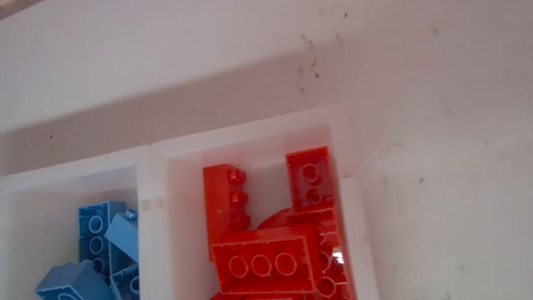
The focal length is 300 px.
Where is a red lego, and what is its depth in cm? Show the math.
Position in the image: (224, 180)
Opposite edges: (206, 213), (244, 210)
Span in the image = √((244 - 206)² + (213 - 210)²) = 38 px
Physical span ≈ 2.8 cm
Distance = focal length × physical span / span in the image = 300 × 2.8 / 38 = 22.1 cm
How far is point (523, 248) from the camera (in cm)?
20.1
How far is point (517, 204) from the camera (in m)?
0.206
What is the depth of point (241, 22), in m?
0.281
